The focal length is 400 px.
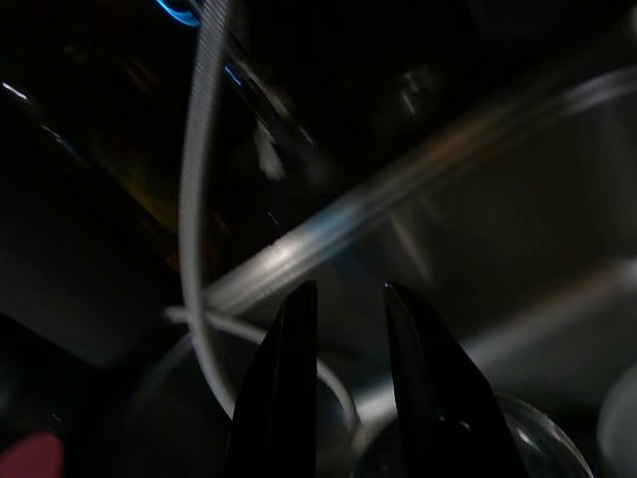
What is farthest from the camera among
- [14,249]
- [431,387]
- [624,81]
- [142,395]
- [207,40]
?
[142,395]

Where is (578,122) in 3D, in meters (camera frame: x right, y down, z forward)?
(0.176, -0.075, 0.263)

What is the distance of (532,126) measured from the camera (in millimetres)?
275

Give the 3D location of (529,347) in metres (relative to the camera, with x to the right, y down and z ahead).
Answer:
(0.174, 0.092, 0.320)

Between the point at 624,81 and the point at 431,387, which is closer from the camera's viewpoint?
the point at 431,387

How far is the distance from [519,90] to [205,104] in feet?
0.72

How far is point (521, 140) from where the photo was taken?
278 mm

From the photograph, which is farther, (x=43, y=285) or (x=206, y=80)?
(x=43, y=285)

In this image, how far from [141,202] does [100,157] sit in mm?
48

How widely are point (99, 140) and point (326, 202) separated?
194mm

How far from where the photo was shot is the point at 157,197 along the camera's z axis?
0.35 m

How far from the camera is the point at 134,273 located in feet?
1.15

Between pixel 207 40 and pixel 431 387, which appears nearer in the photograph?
pixel 431 387

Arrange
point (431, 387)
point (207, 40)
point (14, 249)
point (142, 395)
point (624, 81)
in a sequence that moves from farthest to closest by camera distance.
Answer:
point (142, 395), point (14, 249), point (624, 81), point (207, 40), point (431, 387)

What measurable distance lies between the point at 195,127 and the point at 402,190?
0.511 feet

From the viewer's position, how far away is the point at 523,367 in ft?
1.04

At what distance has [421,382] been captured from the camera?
0.07 meters

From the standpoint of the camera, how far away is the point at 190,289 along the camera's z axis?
0.23 metres

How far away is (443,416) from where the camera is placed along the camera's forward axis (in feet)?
0.21

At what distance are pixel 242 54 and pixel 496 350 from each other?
1.046 feet

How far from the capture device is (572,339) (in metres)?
0.31

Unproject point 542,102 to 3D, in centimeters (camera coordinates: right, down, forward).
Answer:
(15.7, -9.1, 27.2)

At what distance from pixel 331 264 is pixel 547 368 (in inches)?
7.44
